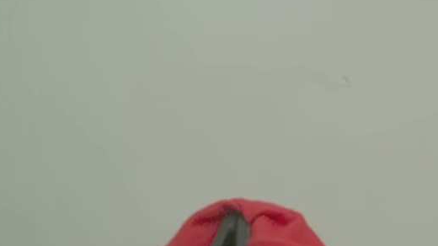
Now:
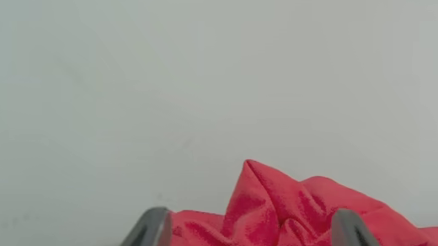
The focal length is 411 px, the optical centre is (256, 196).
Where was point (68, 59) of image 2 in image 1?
out of view
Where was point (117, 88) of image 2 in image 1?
out of view
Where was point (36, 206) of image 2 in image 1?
out of view
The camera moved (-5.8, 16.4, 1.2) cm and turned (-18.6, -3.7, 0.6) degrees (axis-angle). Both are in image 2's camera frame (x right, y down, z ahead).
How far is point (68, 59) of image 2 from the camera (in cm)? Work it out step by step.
Same point in image 1: out of view, so can't triangulate
Estimated depth ≈ 49.6 cm
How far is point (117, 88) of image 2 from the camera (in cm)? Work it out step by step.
Same point in image 1: out of view, so can't triangulate
Estimated depth ≈ 52.8 cm
